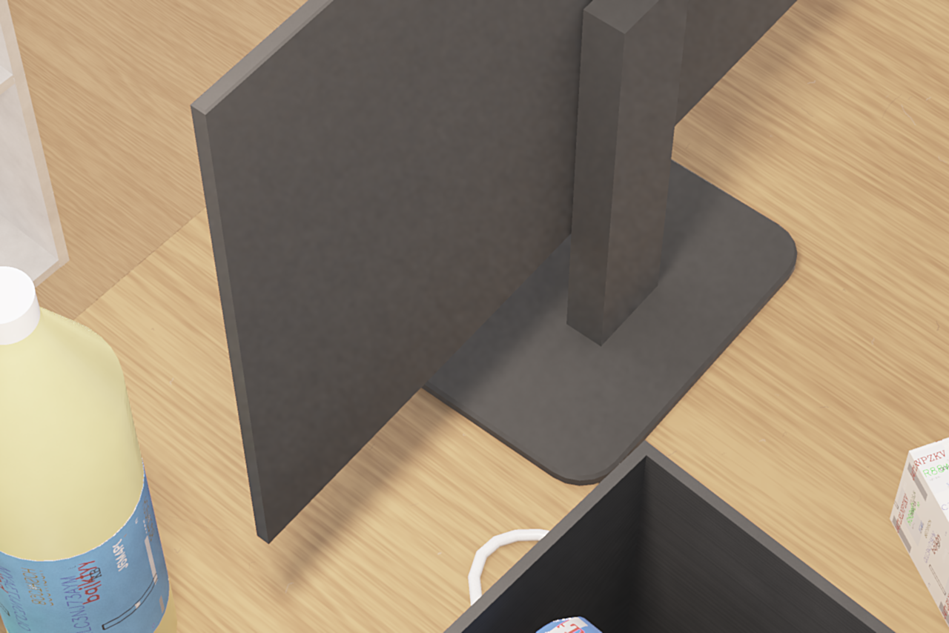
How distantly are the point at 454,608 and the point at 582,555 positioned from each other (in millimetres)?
203

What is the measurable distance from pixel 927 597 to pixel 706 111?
0.353 m

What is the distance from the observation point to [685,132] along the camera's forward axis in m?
1.475

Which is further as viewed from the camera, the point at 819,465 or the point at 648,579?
the point at 819,465

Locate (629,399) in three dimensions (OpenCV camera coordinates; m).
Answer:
(0.088, 0.047, 1.352)

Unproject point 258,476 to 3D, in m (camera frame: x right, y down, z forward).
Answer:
(-0.104, 0.077, 1.149)

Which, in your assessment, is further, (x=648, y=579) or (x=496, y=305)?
(x=496, y=305)

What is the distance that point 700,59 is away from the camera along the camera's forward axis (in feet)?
4.371

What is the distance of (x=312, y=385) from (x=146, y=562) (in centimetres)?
13.2

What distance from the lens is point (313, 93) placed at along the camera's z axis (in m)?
0.986

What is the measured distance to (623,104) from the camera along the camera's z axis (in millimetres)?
1199

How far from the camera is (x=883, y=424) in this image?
4.444ft

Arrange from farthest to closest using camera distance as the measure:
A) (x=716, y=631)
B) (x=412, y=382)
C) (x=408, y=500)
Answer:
1. (x=408, y=500)
2. (x=412, y=382)
3. (x=716, y=631)

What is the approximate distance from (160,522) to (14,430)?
0.273 metres

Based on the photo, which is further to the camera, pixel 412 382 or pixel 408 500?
pixel 408 500

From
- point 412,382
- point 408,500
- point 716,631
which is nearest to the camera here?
point 716,631

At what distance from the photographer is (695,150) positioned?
4.813 ft

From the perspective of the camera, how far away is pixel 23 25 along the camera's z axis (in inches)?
101.86

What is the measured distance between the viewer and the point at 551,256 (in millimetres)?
1409

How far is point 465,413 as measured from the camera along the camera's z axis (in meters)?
1.351

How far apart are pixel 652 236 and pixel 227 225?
409 millimetres

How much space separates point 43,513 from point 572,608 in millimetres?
253

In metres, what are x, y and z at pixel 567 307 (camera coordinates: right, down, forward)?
(0.053, -0.005, 1.367)
